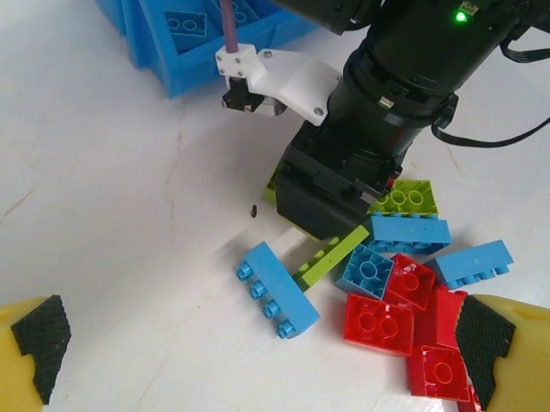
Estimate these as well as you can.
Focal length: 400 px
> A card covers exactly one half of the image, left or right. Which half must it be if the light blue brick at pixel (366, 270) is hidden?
right
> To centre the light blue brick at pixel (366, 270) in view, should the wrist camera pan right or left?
right
